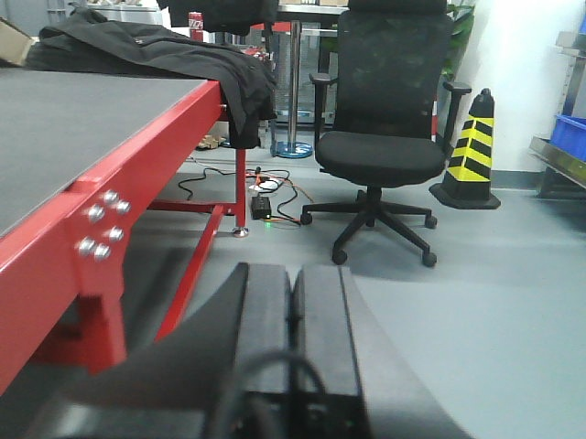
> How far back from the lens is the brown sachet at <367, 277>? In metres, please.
Not in view.
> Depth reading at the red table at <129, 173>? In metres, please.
Roughly 0.63 m.
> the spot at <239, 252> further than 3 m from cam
Nope.
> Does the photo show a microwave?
Nope.
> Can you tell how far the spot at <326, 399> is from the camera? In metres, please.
Roughly 0.07 m.
